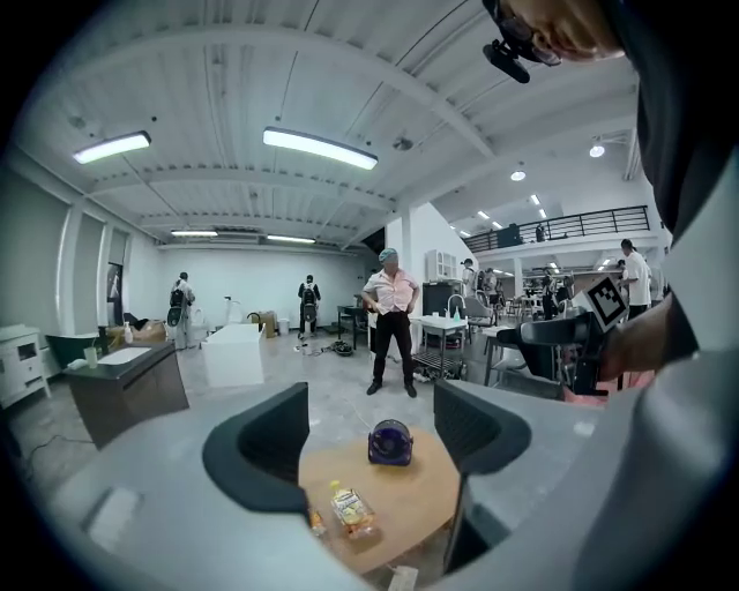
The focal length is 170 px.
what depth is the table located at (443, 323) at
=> 2.0 m.
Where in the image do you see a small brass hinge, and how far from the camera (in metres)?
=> Small brass hinge not visible.
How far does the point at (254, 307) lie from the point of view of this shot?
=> 4.6 m.
